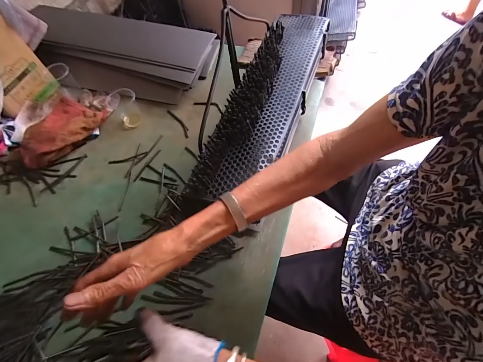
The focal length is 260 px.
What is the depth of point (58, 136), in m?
0.607
